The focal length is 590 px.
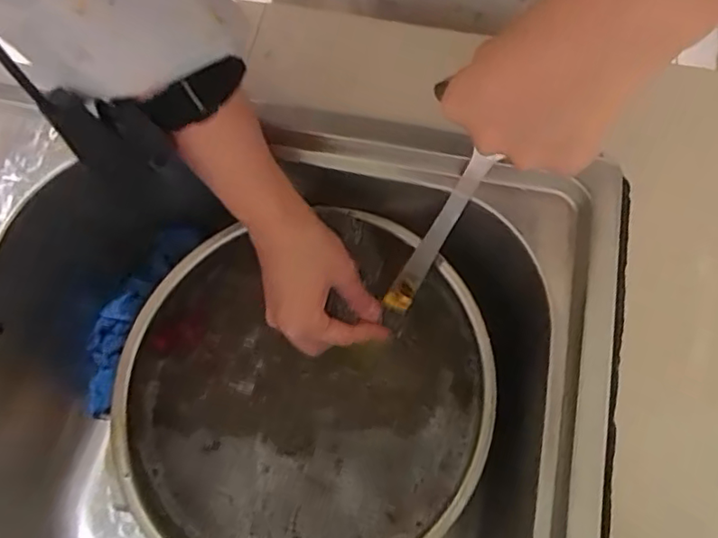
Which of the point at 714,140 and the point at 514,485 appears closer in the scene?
the point at 514,485

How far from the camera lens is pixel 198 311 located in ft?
1.632

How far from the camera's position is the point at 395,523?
0.432 meters

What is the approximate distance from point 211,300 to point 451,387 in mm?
206

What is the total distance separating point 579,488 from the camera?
12.75 inches

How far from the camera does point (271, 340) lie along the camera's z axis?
1.575 ft

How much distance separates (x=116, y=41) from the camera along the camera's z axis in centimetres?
28.0

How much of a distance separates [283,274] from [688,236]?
43.9cm

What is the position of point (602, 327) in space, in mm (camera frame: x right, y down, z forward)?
(148, 35, 344)

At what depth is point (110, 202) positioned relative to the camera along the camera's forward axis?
0.530 metres

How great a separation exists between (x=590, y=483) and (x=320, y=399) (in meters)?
0.200

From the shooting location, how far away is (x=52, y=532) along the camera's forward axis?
484mm

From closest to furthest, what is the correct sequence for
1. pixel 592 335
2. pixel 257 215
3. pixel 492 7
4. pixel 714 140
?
pixel 592 335 → pixel 257 215 → pixel 492 7 → pixel 714 140

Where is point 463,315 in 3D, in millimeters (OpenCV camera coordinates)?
(83, 35, 455)

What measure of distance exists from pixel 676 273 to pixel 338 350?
1.239ft

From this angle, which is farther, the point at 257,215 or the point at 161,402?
the point at 161,402

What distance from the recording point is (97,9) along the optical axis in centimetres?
26.9

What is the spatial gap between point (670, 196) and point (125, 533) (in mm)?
609

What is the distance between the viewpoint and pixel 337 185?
1.539ft

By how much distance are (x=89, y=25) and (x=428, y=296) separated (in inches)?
11.31

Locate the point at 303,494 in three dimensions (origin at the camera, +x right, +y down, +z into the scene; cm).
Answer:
(-3.7, 15.6, 43.5)

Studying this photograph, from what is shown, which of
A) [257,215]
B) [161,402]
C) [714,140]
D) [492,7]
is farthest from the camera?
[714,140]

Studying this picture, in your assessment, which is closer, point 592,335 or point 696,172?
point 592,335
